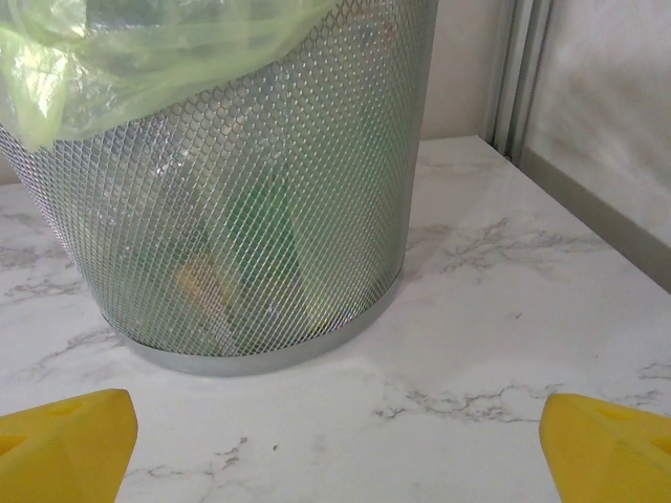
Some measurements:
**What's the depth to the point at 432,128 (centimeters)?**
Somewhere near 49.0 cm.

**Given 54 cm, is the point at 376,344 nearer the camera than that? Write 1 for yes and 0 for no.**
1

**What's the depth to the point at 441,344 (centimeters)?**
About 23.8 cm from the camera.

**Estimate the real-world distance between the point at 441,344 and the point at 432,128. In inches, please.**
Somewhere around 12.9 in.

